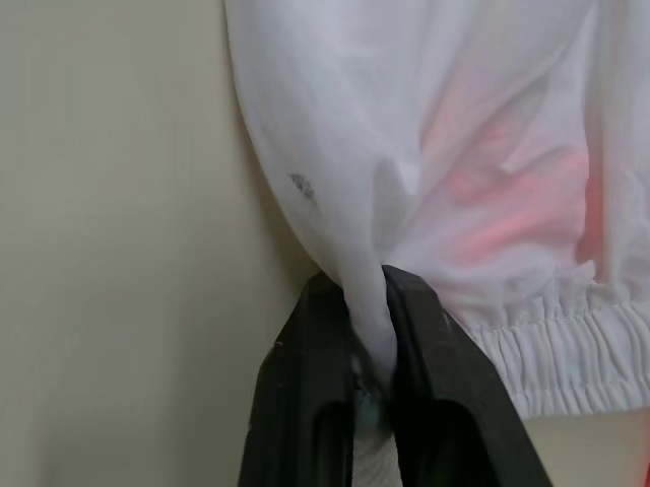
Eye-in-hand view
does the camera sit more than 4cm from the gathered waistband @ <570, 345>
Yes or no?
Yes
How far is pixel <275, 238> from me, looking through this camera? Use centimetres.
Looks like 9.1cm.
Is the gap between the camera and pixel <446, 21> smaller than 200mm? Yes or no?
Yes
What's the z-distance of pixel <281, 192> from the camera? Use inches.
Roughly 3.1in.
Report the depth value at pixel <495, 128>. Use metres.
Pixel <495, 128> sits about 0.097m away.
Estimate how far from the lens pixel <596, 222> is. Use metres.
That's 0.101m.
